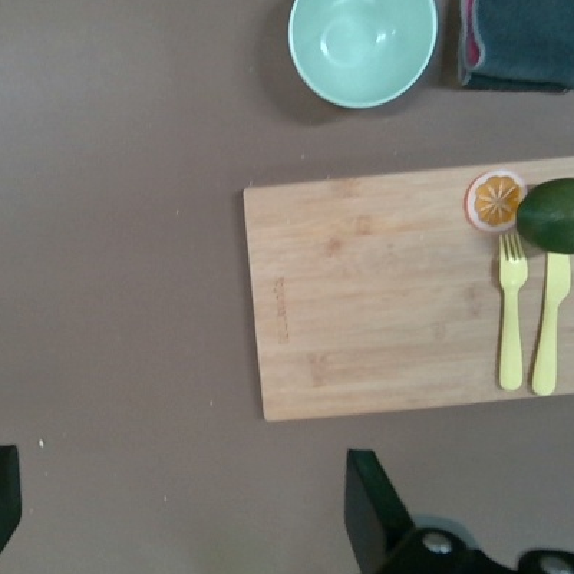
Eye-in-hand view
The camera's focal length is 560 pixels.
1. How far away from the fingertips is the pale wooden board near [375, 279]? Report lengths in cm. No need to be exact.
40 centimeters
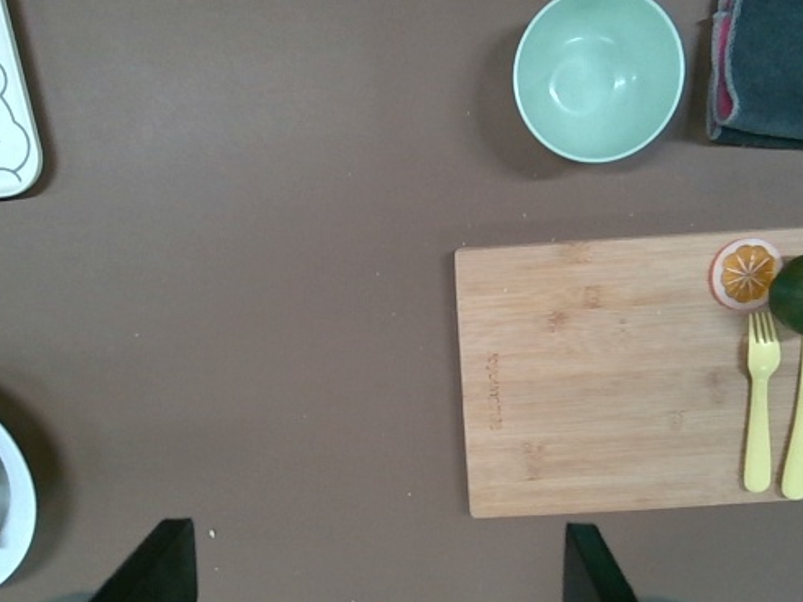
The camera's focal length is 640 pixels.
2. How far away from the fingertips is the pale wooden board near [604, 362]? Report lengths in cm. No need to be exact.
39 centimeters
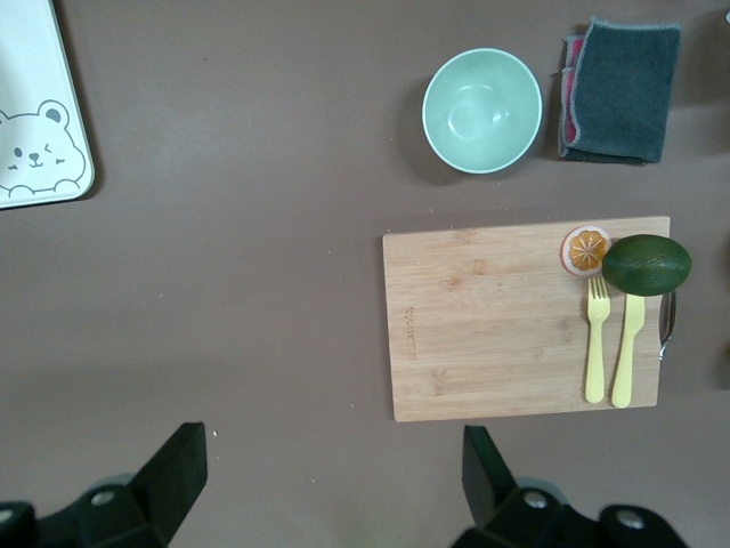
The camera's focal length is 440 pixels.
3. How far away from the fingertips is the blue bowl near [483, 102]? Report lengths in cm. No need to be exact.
42 centimeters
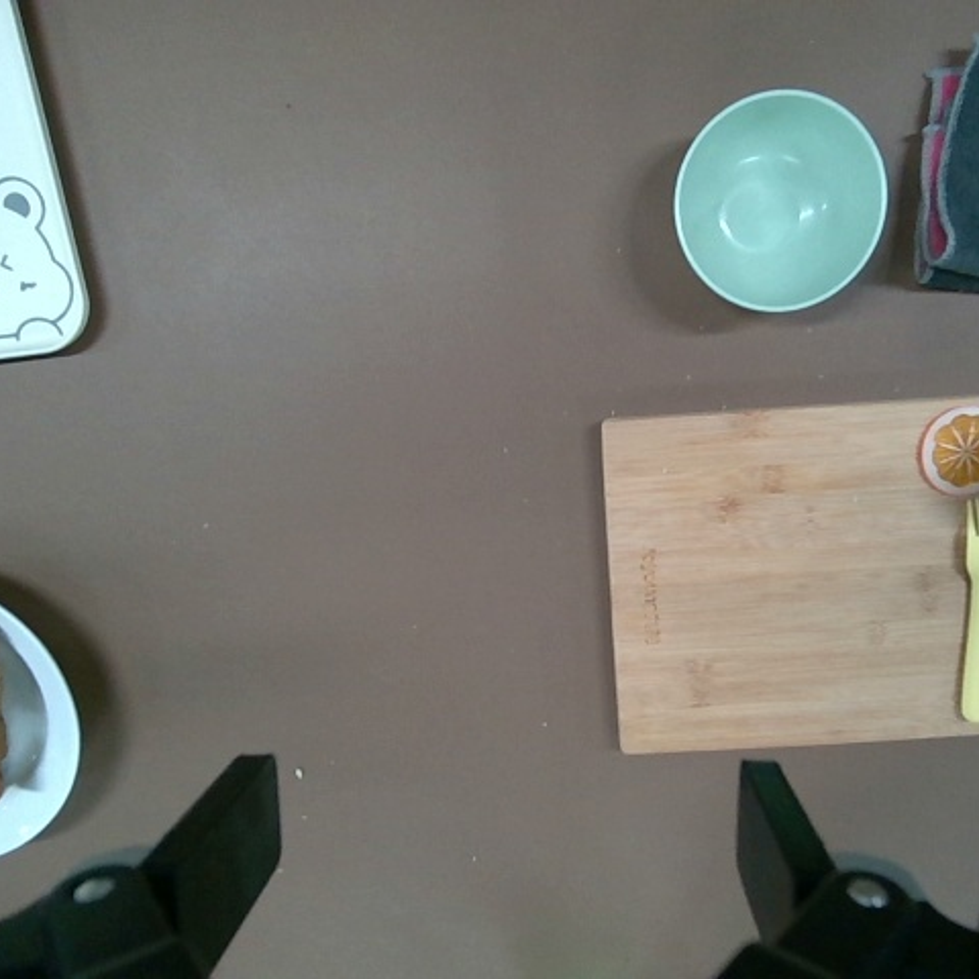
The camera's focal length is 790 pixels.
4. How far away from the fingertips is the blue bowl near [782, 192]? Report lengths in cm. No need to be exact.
42 centimeters
